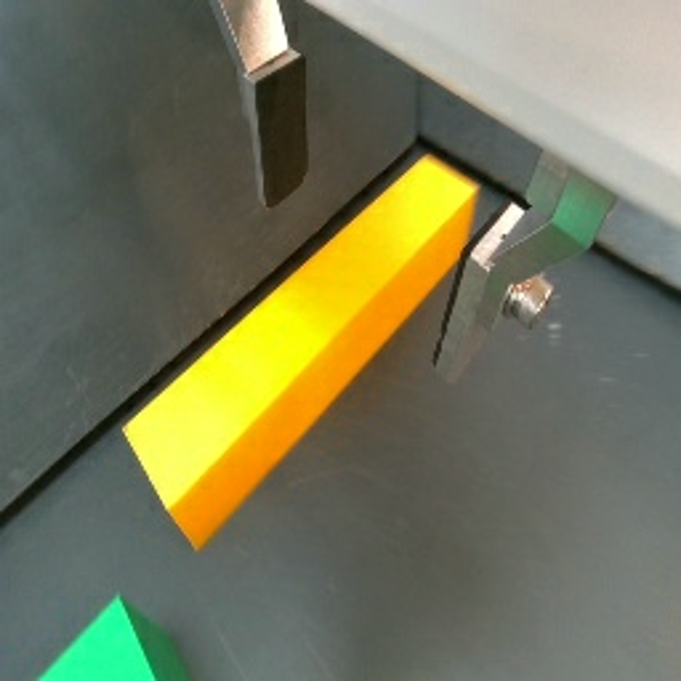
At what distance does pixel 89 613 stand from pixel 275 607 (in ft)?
0.26

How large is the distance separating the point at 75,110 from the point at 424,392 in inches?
7.12

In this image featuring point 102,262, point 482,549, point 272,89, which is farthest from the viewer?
point 102,262

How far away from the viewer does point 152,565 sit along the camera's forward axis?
18.0 centimetres

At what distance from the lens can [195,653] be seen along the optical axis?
0.16 metres

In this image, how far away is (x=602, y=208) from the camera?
0.09m

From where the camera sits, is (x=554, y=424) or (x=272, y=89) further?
(x=554, y=424)

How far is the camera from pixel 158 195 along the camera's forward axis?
206 millimetres

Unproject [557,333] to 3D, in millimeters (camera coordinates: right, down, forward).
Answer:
(125, -4, 230)

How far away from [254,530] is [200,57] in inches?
6.48

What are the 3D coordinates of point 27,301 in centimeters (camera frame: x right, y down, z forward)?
(-13.3, -1.4, 18.0)

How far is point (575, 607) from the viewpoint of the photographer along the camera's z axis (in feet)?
0.54

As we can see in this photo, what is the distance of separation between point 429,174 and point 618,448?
0.14 metres

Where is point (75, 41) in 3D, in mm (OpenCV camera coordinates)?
(-96, -85, 154)

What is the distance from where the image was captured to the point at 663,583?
16.7 centimetres

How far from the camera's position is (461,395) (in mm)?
214

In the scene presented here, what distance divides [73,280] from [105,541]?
9.0 cm

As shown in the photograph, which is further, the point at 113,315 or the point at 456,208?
the point at 456,208

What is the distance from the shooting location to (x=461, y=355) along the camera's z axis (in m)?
0.13

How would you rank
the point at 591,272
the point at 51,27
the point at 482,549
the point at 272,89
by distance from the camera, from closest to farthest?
the point at 272,89, the point at 51,27, the point at 482,549, the point at 591,272

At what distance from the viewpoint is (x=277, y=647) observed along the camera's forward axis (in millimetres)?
163

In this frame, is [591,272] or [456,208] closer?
[456,208]

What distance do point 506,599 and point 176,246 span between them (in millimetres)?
200
